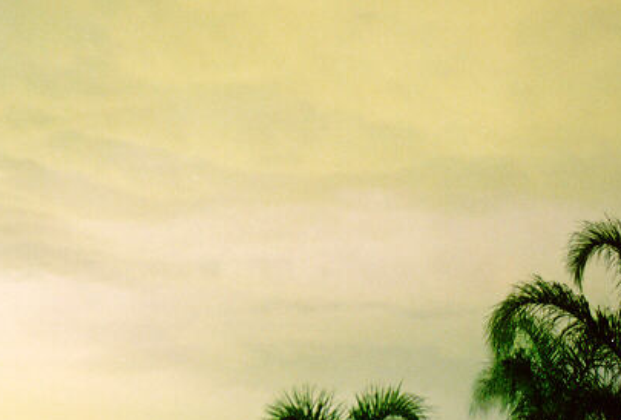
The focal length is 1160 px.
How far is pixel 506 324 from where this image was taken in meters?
19.3

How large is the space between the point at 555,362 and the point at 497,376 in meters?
1.08

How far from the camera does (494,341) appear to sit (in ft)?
63.7

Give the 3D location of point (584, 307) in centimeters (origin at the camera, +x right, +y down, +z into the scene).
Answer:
(455, 162, 1939)

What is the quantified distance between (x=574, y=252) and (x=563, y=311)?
1011 millimetres

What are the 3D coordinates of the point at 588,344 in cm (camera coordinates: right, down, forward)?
(460, 223, 1934)

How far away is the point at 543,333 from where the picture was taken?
19.7 meters

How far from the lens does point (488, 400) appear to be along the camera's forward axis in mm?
20550

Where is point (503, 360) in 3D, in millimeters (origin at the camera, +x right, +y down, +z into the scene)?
(3298, 2583, 19842)

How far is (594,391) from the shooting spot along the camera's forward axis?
19.0 metres

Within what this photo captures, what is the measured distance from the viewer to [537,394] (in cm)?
1954

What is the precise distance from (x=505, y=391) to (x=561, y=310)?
70.4 inches

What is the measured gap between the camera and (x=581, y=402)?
61.9ft

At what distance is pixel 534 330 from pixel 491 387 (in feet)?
4.39

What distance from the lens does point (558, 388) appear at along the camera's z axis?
19108 mm

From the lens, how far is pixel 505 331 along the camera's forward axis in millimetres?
19333
